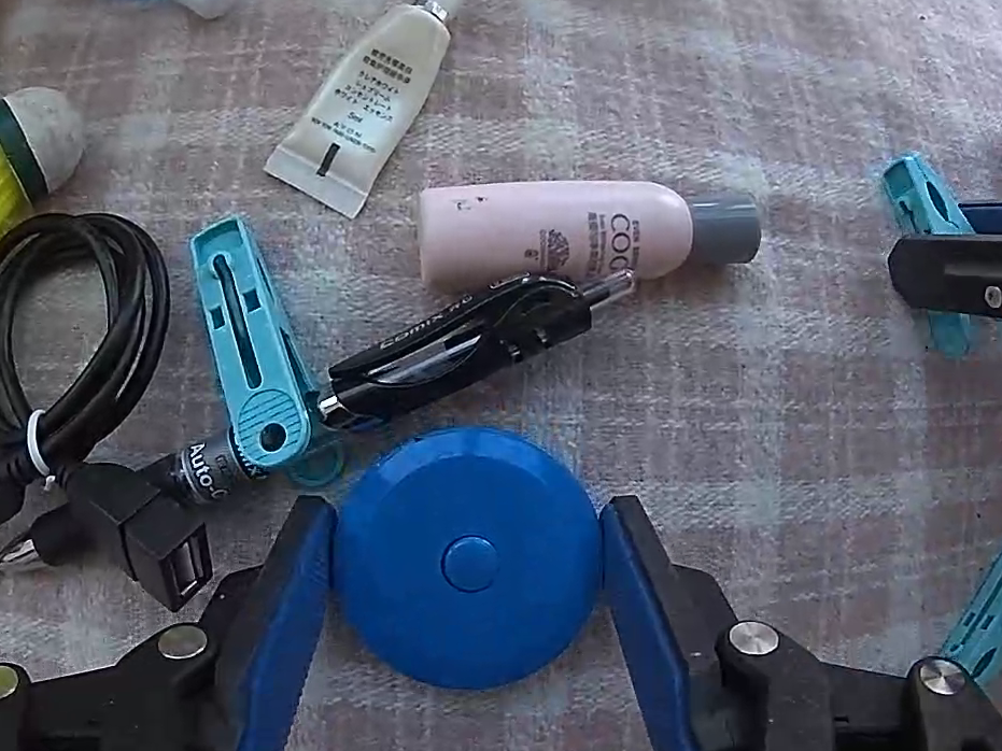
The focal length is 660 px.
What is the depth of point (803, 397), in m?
0.132
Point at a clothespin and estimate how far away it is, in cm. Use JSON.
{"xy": [917, 197], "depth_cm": 13.5}
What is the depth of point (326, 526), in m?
0.105
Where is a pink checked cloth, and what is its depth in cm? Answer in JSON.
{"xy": [750, 62], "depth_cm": 15.1}
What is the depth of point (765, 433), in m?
0.130
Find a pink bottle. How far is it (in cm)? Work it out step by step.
Location: (567, 240)
Edge pixels: (585, 180), (592, 280)
Size in pixels = sqrt((592 - 585)^2 + (280 - 180)^2) = 100 px
Real size: about 1.9 cm
Distance = focal length * real size / size in pixels = 660 * 1.9 / 100 = 12.5 cm
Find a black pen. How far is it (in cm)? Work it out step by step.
Location: (470, 331)
Edge pixels: (455, 303), (488, 375)
Size in pixels = sqrt((488 - 455)^2 + (375 - 303)^2) = 79 px
Real size: about 1.4 cm
Distance = focal length * real size / size in pixels = 660 * 1.4 / 79 = 11.7 cm
